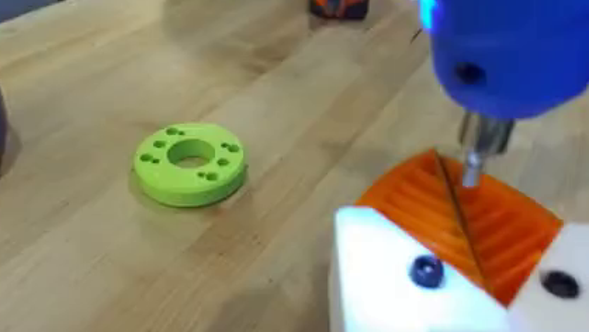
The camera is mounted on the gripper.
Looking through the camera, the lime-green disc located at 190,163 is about 43.5 cm away.
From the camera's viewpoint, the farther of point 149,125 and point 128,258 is point 149,125.
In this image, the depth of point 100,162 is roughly 43.4 cm.
